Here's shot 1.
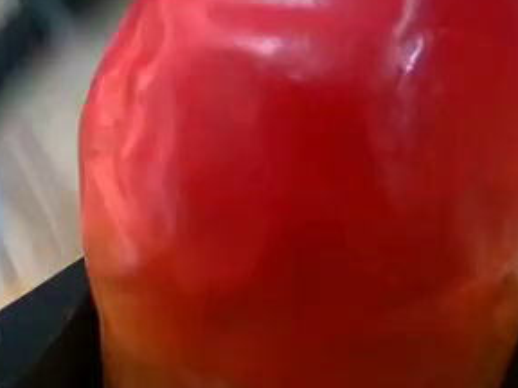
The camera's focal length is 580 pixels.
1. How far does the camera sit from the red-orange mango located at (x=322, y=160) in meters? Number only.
0.07
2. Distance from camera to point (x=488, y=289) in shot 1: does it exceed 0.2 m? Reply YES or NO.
NO.
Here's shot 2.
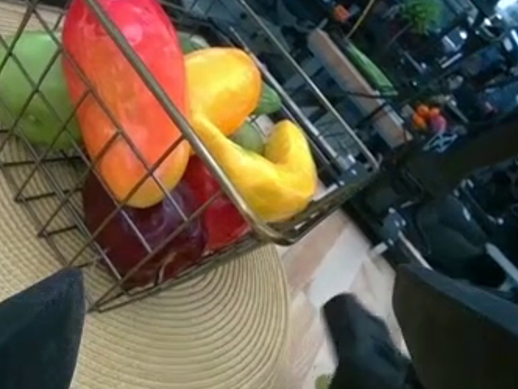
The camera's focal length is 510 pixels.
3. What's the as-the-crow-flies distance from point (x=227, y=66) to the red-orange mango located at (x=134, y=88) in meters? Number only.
0.10
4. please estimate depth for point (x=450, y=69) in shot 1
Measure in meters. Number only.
0.07
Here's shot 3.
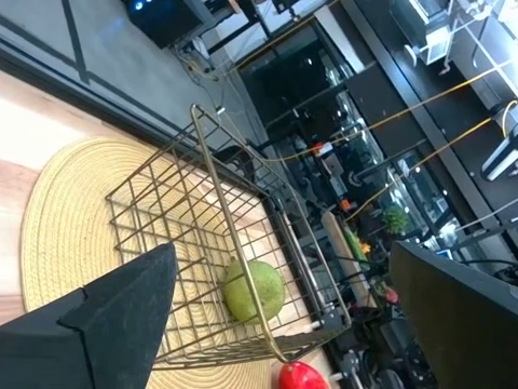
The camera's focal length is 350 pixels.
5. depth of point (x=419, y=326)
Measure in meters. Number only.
0.09
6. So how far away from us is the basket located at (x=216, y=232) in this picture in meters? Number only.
0.50
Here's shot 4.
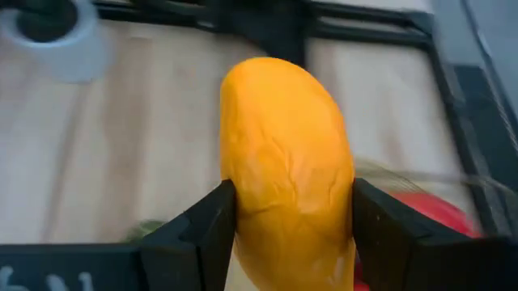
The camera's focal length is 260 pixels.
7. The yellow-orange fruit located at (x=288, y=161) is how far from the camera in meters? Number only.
0.09
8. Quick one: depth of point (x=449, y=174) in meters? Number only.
0.43
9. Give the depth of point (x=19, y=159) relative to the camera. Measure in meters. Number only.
0.33
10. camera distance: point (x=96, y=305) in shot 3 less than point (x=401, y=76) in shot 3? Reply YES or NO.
YES.
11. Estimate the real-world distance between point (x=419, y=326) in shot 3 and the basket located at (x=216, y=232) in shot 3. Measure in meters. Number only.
0.43
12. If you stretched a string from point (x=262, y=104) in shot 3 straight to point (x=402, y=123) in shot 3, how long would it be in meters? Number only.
1.52
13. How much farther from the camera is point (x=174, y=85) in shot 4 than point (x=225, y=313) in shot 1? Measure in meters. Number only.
0.34
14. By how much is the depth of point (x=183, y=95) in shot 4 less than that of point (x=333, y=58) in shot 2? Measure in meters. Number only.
1.56
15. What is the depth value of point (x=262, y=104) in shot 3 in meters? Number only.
3.93
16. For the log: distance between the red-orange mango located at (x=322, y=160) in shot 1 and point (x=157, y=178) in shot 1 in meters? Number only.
0.02
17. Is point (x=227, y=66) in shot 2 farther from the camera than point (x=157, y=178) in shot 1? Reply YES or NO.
YES.
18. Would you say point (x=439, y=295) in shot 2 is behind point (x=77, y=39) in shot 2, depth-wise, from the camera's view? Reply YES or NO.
NO.
